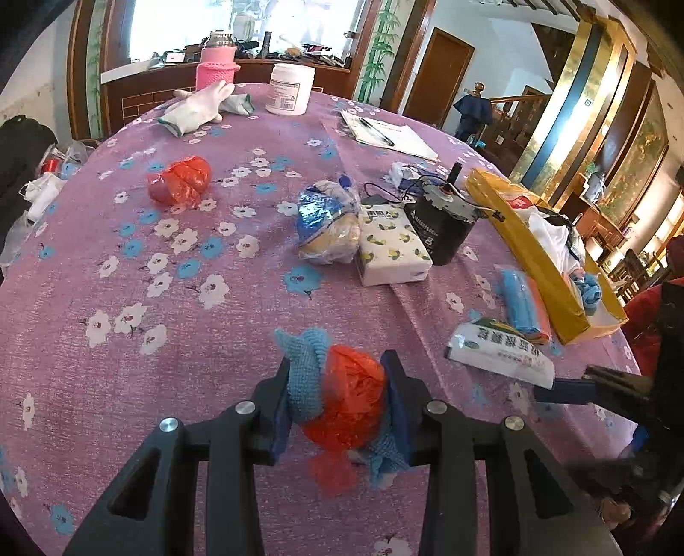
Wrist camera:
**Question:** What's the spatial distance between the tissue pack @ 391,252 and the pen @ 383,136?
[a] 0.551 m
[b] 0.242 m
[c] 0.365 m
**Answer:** c

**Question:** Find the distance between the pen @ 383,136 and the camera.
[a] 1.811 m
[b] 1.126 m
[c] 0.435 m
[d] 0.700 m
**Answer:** c

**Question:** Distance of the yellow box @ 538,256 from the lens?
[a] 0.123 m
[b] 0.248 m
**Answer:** b

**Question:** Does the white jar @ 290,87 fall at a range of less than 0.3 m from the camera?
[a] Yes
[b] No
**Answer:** b

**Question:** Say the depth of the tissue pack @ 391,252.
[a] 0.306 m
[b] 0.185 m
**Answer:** b

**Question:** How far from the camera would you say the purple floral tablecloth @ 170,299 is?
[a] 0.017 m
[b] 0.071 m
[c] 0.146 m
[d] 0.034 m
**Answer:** c

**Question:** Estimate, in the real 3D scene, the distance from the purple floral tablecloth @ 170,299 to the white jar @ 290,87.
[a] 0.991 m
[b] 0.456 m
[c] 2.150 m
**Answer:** b

